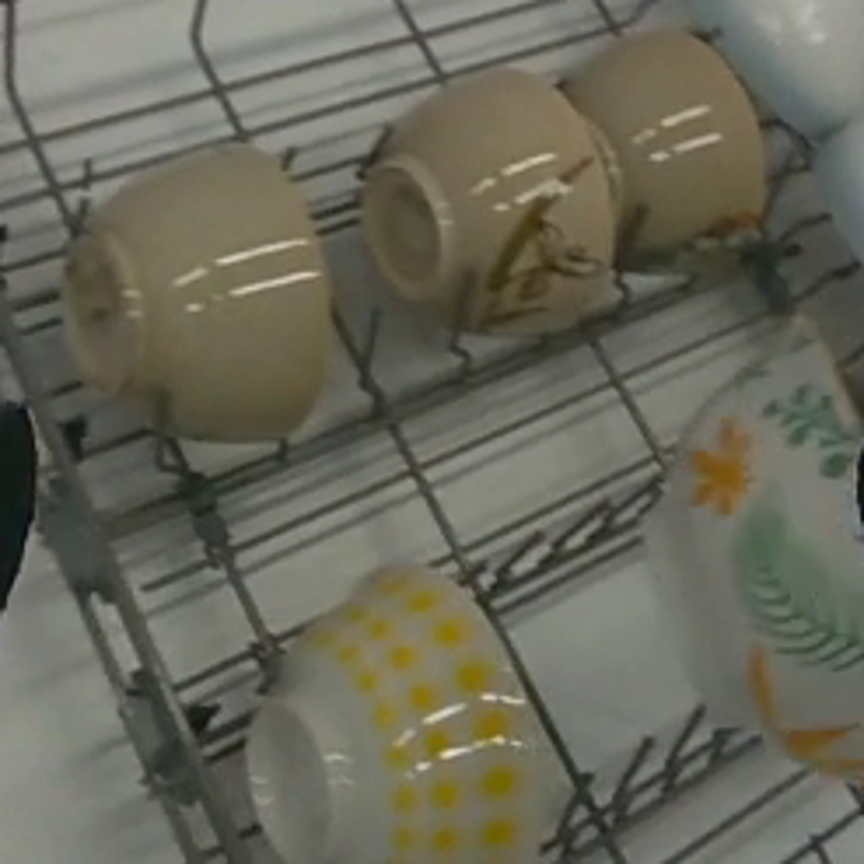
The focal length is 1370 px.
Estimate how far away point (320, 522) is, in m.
0.575
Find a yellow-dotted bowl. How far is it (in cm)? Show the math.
Pixel: (404, 743)
Edges: (264, 827), (527, 696)
Size in the image = sqrt((527 - 264)^2 + (827 - 696)^2) = 294 px
Actual size ≈ 9.7 cm
Distance = focal length * actual size / size in the image = 1370 * 9.7 / 294 = 45.2 cm
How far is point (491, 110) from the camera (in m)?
0.553
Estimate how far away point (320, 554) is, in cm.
57.2
